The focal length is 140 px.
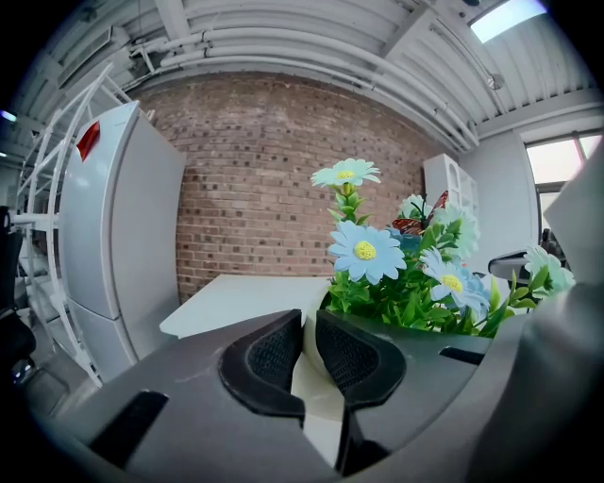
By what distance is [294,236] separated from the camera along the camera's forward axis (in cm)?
97.5

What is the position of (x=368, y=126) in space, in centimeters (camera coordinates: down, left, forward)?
(-104.6, -58.3, 103.4)

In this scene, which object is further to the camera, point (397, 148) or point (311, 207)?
point (397, 148)

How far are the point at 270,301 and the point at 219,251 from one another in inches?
21.35

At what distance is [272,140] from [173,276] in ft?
3.791

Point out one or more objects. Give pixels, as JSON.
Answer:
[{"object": "flowers", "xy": [397, 260]}]

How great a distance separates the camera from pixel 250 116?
0.831 metres

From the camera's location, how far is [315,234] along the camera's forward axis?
1.005 meters

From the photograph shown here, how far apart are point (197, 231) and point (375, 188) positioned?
4.537ft

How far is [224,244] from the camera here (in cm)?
87.7

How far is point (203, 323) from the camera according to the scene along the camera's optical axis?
36.6 centimetres

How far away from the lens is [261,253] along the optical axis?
935 millimetres

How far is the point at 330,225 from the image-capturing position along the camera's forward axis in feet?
3.359

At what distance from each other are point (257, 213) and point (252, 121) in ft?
2.342

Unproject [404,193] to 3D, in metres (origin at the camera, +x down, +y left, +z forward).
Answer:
(-0.450, -0.943, 1.157)

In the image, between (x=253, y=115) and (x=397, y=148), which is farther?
(x=397, y=148)

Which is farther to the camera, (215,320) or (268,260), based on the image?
(268,260)

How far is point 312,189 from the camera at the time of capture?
0.976m
